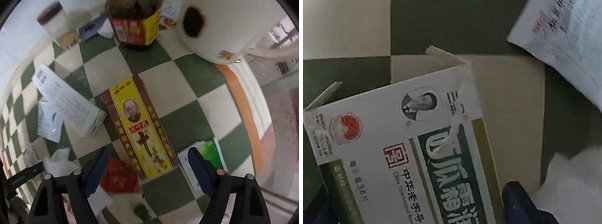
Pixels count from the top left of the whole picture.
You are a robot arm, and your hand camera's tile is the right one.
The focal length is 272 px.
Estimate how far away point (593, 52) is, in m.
0.136
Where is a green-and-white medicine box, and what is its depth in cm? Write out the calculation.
Pixel: (409, 188)
Endpoints: (335, 206), (490, 152)
Size in pixels = sqrt((490 - 335)**2 + (206 - 152)**2) = 164 px
Physical size ~ 6.2 cm
Distance = focal length * physical size / size in pixels = 272 * 6.2 / 164 = 10.3 cm
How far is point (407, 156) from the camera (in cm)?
9.7
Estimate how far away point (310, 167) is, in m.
0.121
